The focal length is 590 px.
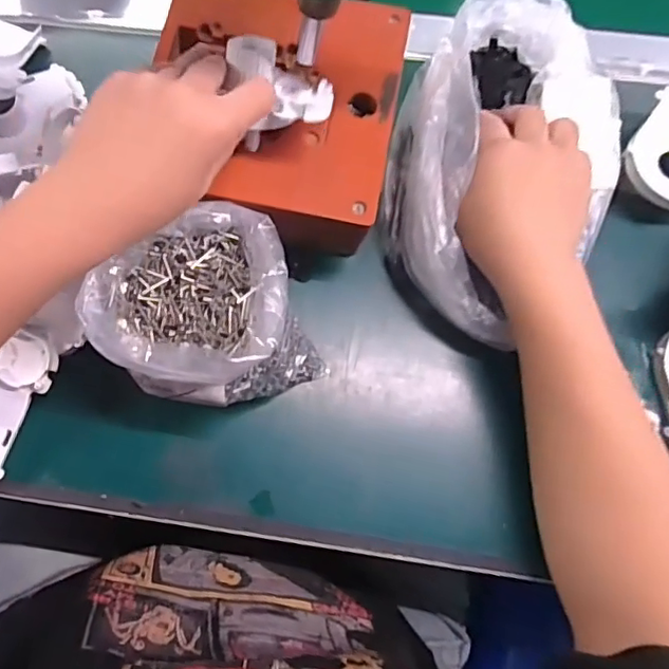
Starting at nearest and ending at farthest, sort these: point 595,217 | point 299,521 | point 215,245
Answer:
point 215,245 < point 299,521 < point 595,217

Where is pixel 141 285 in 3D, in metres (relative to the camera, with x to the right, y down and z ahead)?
(-0.109, -0.027, 0.315)

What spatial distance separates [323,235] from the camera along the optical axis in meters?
0.382

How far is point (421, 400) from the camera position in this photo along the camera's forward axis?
0.400 meters

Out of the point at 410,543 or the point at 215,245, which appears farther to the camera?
the point at 410,543

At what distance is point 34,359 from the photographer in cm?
32.9

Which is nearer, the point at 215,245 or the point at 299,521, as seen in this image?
the point at 215,245

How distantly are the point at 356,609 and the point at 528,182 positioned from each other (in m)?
0.282

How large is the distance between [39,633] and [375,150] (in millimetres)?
395

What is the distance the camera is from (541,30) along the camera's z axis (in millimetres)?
428

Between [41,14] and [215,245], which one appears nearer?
[215,245]

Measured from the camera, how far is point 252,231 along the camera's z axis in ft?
1.083

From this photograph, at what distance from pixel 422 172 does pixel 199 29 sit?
0.167m

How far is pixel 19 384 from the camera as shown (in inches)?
12.89

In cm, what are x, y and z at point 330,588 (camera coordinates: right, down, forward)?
(-0.8, 16.9, 41.2)

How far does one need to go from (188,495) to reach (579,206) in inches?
11.47

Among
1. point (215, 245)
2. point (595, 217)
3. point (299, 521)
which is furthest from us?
point (595, 217)

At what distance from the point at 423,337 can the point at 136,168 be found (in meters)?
0.229

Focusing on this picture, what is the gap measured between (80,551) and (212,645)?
0.229m

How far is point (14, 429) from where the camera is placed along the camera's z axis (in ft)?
1.090

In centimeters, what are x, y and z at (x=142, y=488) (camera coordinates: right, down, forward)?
(-12.0, 9.5, 35.2)

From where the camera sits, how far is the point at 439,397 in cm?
40.2

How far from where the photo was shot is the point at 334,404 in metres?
0.387
